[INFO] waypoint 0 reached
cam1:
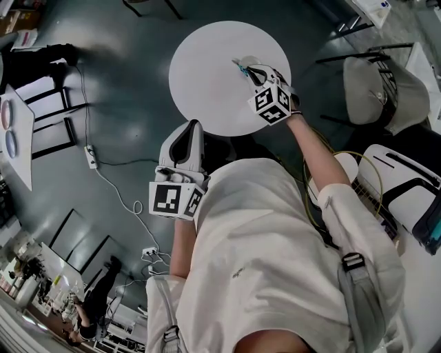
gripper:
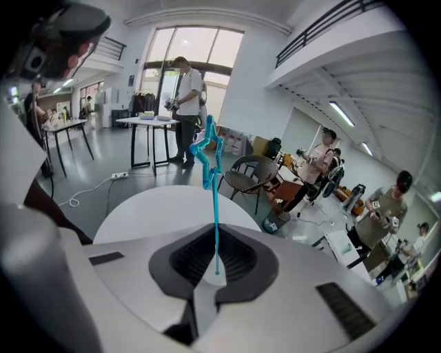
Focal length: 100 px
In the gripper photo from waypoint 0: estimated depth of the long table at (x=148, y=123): 1.04 m
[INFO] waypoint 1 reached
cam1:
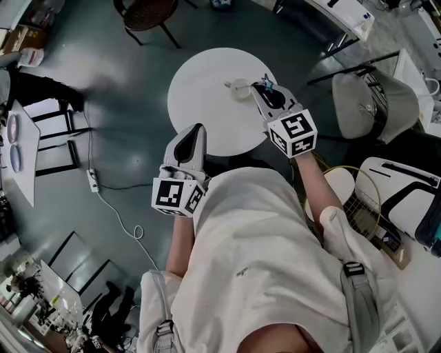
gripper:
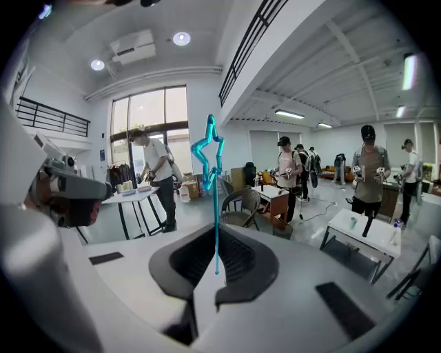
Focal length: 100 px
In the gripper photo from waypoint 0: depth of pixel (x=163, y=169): 1.62 m
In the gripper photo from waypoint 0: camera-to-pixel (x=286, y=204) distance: 1.56 m
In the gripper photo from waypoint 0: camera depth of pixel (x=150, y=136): 2.71 m
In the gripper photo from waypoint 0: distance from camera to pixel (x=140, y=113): 3.21 m
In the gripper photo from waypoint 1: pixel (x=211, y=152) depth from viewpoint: 3.89 m
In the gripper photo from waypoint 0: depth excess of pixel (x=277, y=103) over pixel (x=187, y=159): 0.99 m
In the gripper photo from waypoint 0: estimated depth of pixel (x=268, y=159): 1.12 m
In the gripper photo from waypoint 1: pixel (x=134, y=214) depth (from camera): 2.11 m
